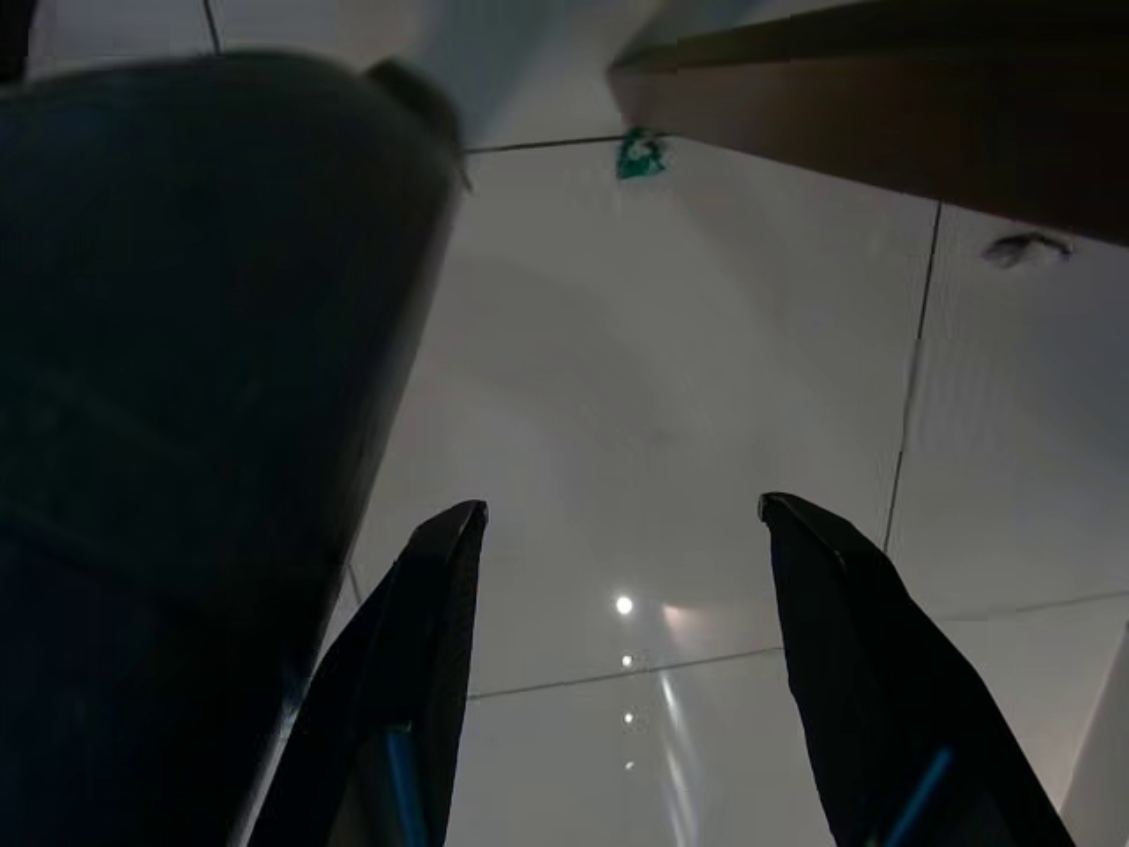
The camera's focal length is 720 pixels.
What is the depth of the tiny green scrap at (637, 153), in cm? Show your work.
Actual span ≈ 4.0 cm
Edge pixels: (618, 153), (664, 153)
Span in the image = 664 − 618 = 46 px
Distance = focal length × actual span ÷ span in the image = 720 × 4.0 ÷ 46 = 62.6 cm
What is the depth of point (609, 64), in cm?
57.9
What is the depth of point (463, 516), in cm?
10.4
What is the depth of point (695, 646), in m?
0.886
